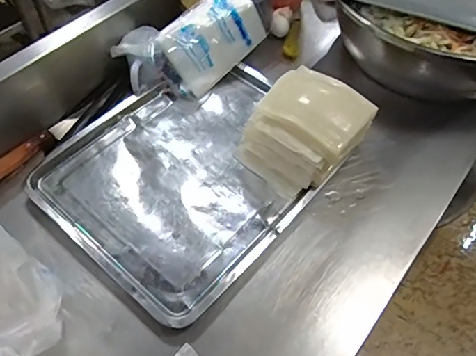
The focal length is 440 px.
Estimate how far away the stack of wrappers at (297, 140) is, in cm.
76.2
